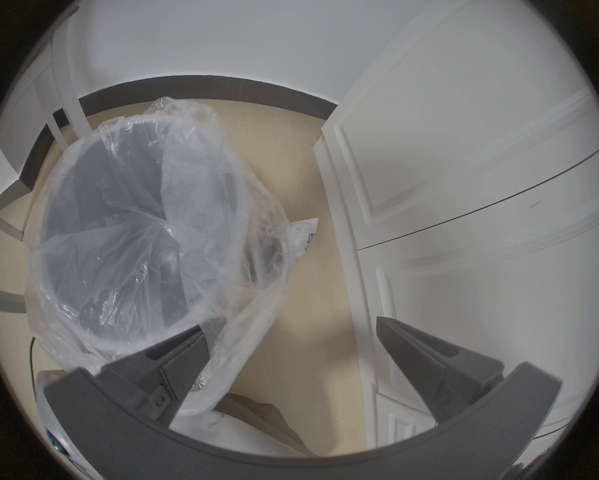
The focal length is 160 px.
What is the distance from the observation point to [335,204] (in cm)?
46.6

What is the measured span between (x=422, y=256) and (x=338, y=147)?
1.117 ft

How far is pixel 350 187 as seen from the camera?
383 millimetres

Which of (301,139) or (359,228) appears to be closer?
(359,228)

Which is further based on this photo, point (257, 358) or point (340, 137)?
point (340, 137)

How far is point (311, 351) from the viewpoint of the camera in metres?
0.36

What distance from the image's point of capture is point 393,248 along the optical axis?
0.29 m

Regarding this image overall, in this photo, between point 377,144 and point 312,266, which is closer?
point 377,144

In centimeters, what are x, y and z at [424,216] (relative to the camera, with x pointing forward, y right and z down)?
(23.1, 21.0, -4.1)

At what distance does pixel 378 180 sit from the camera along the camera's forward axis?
309 mm

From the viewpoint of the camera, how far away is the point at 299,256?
1.190 ft

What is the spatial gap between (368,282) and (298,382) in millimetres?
307

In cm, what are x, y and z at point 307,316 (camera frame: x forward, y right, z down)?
(38.2, 2.0, 18.7)

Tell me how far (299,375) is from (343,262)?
0.32m

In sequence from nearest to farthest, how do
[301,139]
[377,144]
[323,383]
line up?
[377,144]
[323,383]
[301,139]

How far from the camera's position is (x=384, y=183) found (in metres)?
0.30

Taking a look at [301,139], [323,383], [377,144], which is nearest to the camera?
[377,144]

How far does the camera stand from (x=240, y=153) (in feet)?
1.36

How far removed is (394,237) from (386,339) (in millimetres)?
257

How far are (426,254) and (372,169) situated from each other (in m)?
0.20

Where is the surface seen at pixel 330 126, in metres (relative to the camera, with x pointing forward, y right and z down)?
(0.414, 0.091, -0.336)

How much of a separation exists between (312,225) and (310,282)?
152mm

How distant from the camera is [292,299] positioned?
37.7 cm
